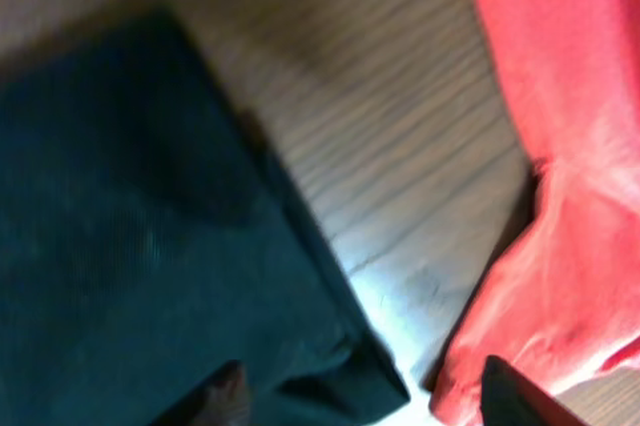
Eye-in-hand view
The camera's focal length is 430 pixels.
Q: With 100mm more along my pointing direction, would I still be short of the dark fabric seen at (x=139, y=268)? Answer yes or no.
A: no
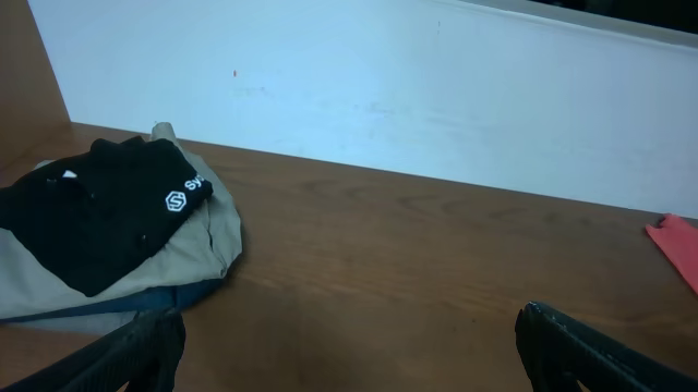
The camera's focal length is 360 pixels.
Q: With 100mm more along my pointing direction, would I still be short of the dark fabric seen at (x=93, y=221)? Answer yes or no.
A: yes
